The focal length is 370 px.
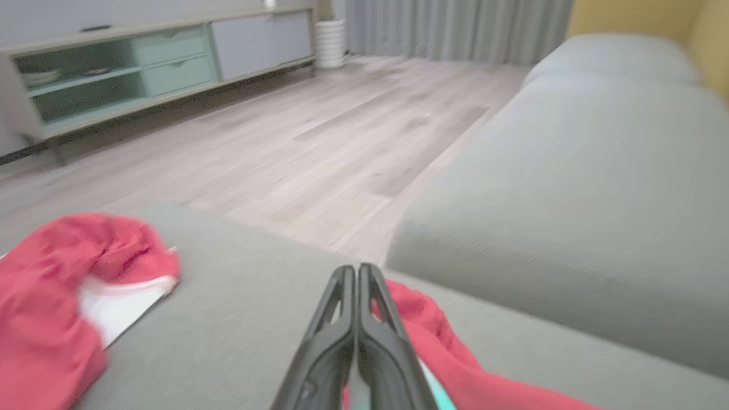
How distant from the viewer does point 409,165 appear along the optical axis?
60.44 inches

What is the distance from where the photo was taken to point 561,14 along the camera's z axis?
2998mm

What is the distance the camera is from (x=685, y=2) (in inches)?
76.65

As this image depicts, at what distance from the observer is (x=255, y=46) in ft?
8.109

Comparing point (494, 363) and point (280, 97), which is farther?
point (280, 97)

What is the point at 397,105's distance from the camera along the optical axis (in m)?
2.315

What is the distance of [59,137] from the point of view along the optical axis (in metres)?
1.914

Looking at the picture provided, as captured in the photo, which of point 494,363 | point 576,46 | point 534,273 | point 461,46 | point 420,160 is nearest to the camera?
point 494,363

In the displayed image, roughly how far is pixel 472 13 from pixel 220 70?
2.175 m

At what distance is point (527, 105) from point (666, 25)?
1.730m

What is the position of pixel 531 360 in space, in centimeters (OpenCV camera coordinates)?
(13.4, 12.4, 28.8)

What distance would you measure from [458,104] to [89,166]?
195.0cm

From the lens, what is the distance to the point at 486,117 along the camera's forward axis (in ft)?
6.686

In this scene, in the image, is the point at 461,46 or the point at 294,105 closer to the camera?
the point at 294,105

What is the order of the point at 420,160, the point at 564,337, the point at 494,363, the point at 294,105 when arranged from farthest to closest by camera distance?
the point at 294,105 > the point at 420,160 > the point at 564,337 > the point at 494,363

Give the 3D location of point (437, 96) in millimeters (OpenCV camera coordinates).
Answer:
(455, -677, 2436)

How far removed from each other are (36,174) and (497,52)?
3.304m

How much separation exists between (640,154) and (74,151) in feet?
7.474

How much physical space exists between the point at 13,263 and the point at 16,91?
1667 millimetres

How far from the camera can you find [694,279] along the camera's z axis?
1.344ft

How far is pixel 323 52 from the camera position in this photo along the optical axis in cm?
323.9

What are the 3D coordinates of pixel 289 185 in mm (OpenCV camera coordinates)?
(-286, -75, 1426)

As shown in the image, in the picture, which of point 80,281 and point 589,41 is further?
point 589,41
